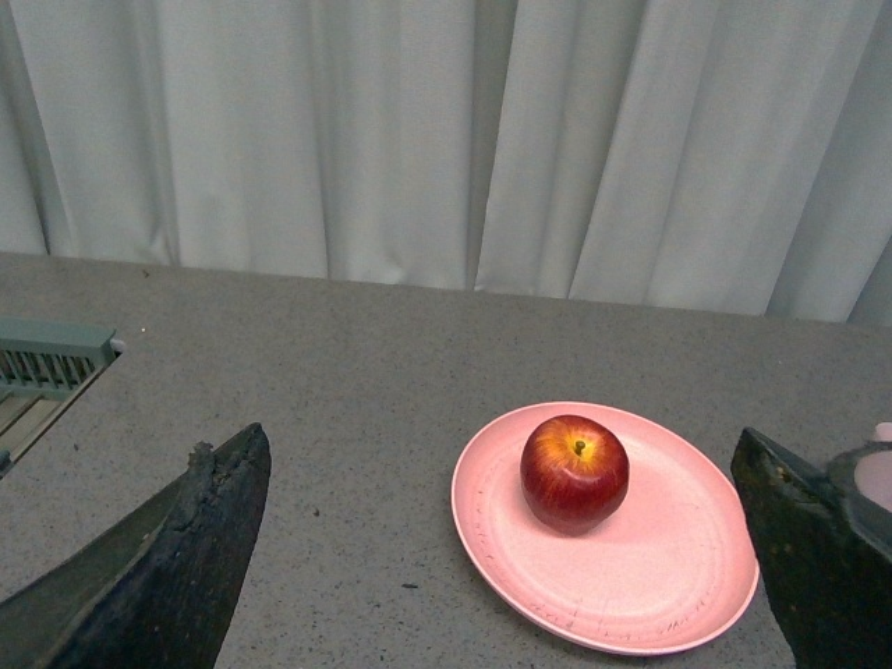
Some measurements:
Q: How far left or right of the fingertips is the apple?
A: Right: 8.2 centimeters
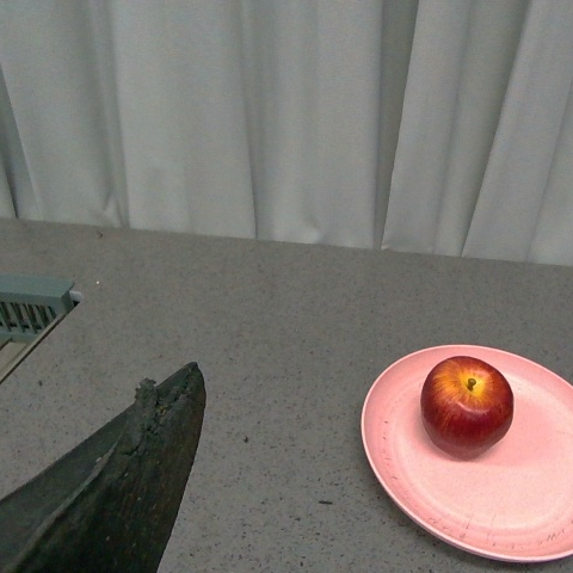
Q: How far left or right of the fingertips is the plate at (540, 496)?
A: Right: 14.4 centimeters
